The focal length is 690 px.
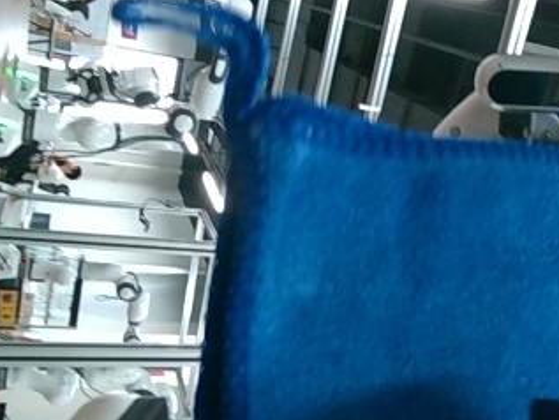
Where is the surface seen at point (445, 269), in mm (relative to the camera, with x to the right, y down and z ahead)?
(36, 13, 147)

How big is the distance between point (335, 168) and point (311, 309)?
0.094 ft

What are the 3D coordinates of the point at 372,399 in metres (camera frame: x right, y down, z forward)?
(0.020, 0.040, 0.143)

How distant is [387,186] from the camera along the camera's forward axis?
14.3 cm

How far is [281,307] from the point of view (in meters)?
0.137

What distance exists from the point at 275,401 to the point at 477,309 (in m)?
0.048

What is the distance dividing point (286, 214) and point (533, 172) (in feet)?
0.202

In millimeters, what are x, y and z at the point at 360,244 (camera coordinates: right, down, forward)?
(17, 7, 142)

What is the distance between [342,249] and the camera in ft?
0.460

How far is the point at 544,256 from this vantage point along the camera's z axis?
0.154 metres

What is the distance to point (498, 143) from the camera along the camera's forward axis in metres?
0.152

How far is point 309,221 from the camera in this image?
0.138m

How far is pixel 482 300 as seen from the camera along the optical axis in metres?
0.149

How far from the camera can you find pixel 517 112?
1.100ft

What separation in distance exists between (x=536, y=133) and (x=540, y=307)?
209mm

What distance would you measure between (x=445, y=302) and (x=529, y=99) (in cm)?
22.1

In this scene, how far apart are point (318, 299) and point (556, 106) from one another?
0.240 metres

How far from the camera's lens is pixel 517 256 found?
0.498 feet
